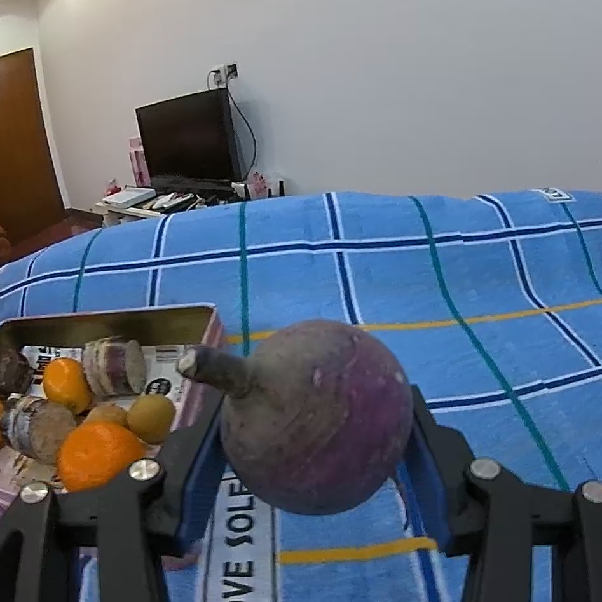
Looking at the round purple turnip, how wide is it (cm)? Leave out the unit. 5.1
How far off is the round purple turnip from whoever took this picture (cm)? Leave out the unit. 8.6
